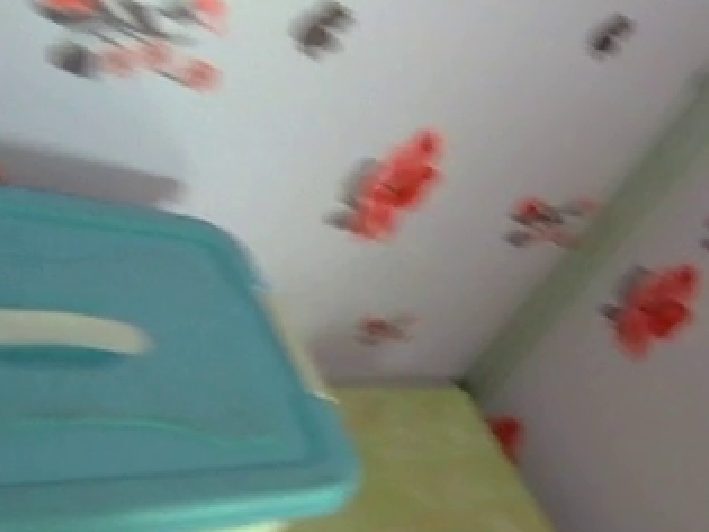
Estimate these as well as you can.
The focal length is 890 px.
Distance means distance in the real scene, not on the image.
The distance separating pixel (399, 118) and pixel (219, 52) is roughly 17 centimeters.
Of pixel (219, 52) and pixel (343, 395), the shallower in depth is pixel (219, 52).
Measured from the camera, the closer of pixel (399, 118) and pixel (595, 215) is pixel (399, 118).
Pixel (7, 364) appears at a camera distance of 46 centimeters.
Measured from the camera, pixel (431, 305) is 91 centimeters away.
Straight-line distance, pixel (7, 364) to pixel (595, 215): 64 centimeters.
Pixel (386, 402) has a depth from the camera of 91 centimeters.
